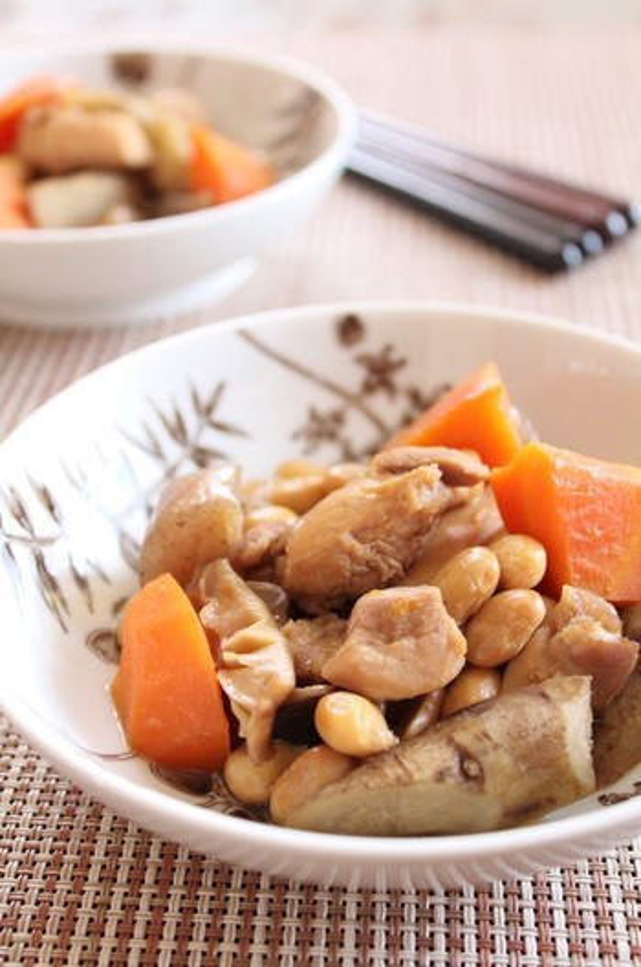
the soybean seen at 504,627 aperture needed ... 9 mm
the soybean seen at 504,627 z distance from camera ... 273 mm
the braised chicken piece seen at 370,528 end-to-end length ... 35 mm
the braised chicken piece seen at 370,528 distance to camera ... 289 mm
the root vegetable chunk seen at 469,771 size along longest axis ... 43 mm
